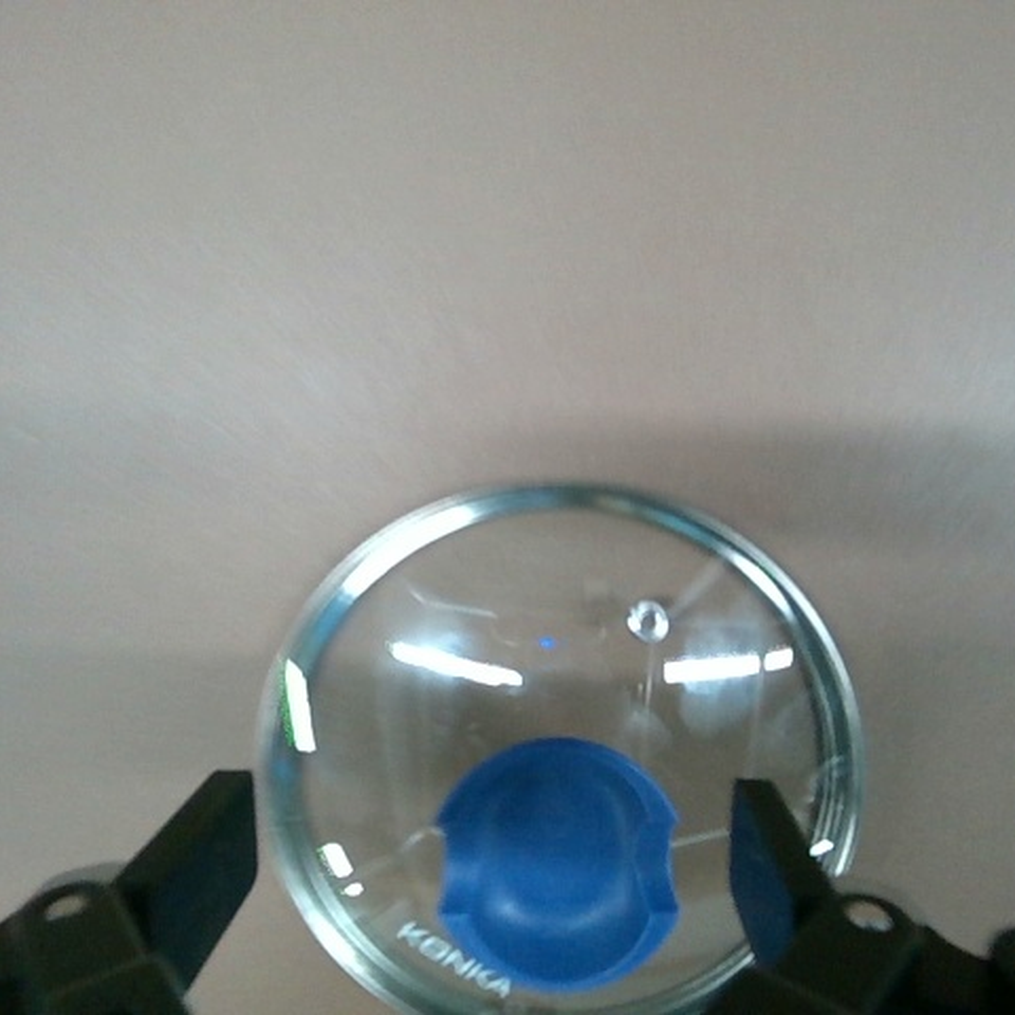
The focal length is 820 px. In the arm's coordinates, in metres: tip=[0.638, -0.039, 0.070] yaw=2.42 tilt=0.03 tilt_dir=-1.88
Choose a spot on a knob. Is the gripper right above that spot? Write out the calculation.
Knob: pixel (559, 859)
Spot straight below the gripper: (500, 792)
Error right in the picture ≈ 0.013 m
Error up in the picture ≈ -0.015 m
Picture right, in the arm's axes = (cos(yaw), sin(yaw)) = (cos(2.42), sin(2.42)) = (-0.751, 0.661)
Picture up, in the arm's axes = (-sin(yaw), cos(yaw)) = (-0.661, -0.751)
Move = error right * picture right + error up * picture up = 0.013 * (-0.751, 0.661) + (-0.015) * (-0.661, -0.751) = (0.000, 0.020) m
New position = tip + move = (0.638, -0.039) + (0.000, 0.020) = (0.638, -0.019) m
Length of the move = sqrt(0.000^2 + 0.020^2) = 0.02000 m
Lined up (within 0.02 m)? 0.02000 >= 0.02, so no
